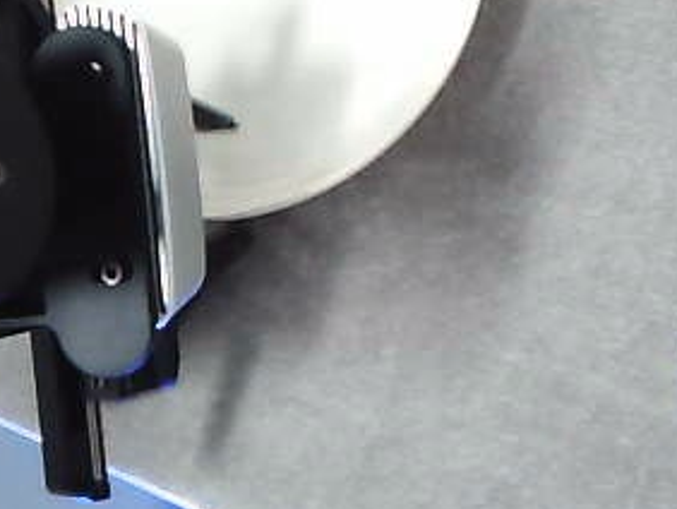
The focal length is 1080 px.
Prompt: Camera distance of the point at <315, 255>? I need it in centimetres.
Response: 39.6

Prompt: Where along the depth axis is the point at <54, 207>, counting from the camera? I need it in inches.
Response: 8.7

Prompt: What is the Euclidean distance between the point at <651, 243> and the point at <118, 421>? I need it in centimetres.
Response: 20.0

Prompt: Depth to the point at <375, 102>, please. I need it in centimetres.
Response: 40.4

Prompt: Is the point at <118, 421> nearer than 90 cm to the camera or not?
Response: yes

